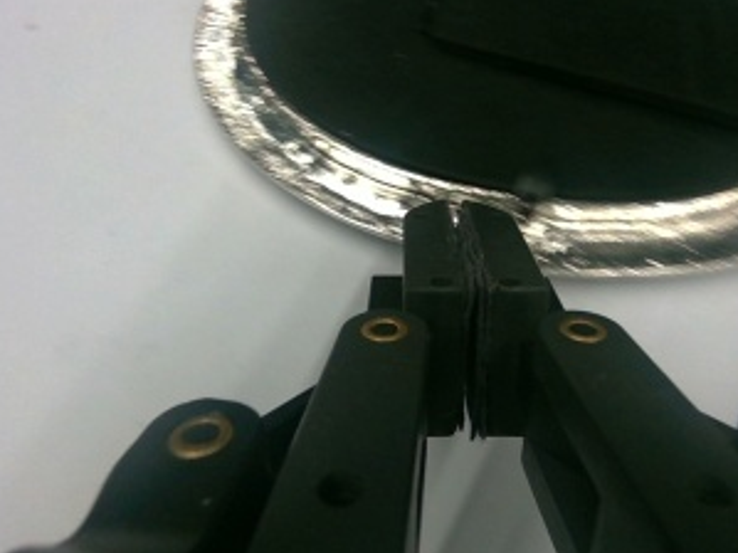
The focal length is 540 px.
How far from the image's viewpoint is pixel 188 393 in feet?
0.369

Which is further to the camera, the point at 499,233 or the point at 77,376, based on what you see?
the point at 77,376

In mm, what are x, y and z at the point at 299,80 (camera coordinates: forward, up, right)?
(137, 50, -17)

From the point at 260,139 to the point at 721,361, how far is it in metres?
0.114

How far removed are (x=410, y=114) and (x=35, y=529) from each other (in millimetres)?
112

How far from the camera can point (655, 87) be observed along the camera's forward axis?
11.2cm

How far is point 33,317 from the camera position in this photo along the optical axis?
124 millimetres

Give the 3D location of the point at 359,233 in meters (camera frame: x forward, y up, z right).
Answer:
(0.122, 0.010, -0.002)

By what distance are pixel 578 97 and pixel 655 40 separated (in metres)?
0.024

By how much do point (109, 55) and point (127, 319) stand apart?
80 mm

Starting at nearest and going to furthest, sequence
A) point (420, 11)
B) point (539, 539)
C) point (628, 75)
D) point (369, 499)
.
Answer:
point (369, 499)
point (539, 539)
point (628, 75)
point (420, 11)

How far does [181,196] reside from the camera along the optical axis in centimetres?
13.2

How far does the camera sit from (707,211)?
103 millimetres

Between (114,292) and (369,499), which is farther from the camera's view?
(114,292)

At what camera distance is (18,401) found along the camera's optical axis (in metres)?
0.117

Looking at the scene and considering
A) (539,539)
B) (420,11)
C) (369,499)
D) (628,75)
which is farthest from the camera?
(420,11)

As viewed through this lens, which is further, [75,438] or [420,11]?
[420,11]

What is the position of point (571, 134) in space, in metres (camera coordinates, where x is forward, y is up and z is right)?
(0.112, 0.031, 0.044)

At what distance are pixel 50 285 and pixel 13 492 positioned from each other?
0.142 feet

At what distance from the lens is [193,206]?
0.428ft

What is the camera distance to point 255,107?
138 mm

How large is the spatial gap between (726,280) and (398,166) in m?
0.074

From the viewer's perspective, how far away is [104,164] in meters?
0.139
